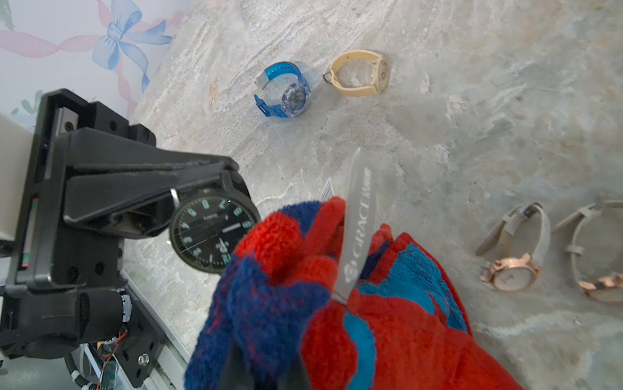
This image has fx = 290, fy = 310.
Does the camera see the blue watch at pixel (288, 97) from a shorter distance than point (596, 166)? No
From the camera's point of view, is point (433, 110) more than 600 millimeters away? No
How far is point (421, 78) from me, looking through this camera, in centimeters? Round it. 33 centimeters
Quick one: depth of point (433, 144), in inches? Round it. 12 inches
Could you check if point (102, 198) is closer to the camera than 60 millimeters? No
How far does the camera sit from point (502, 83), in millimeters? 295 millimeters
